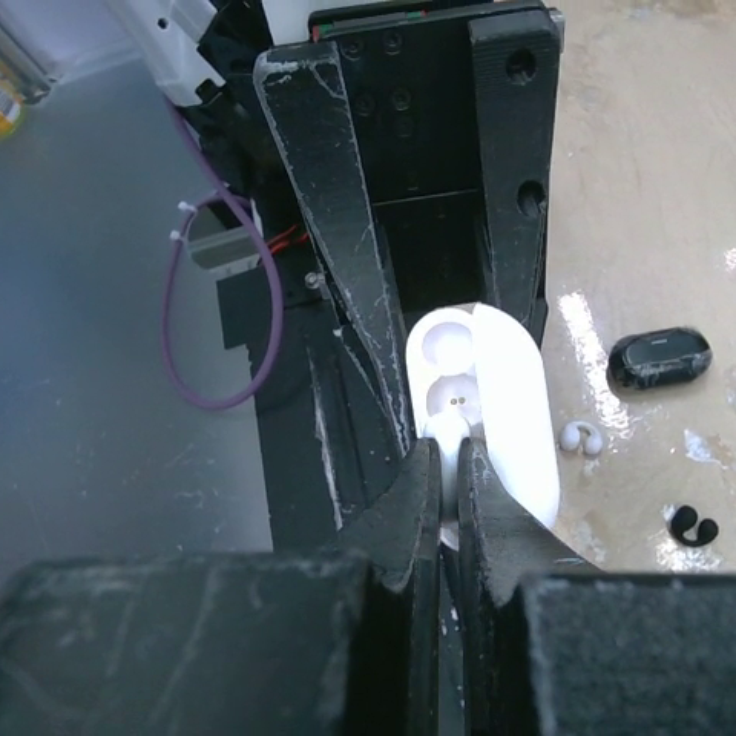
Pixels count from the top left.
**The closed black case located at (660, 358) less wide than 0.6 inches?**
No

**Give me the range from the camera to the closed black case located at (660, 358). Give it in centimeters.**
Approximately 39.5 centimeters

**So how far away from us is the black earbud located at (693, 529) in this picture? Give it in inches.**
Approximately 14.8 inches

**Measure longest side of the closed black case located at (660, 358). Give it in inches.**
Approximately 2.6 inches

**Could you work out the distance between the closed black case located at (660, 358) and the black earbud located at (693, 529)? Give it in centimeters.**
Approximately 11.1 centimeters

